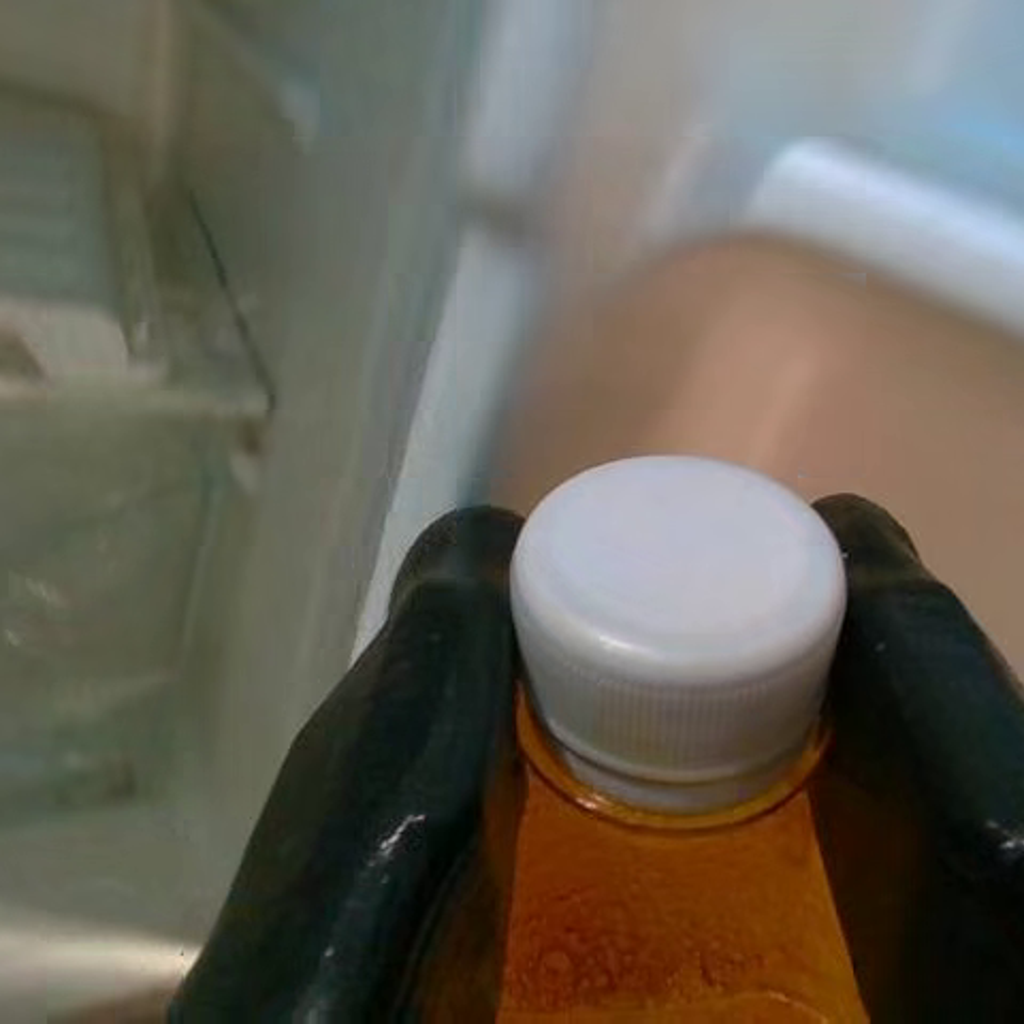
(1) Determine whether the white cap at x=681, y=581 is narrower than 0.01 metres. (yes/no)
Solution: no
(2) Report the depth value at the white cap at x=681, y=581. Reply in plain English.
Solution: Maybe 0.070 metres.
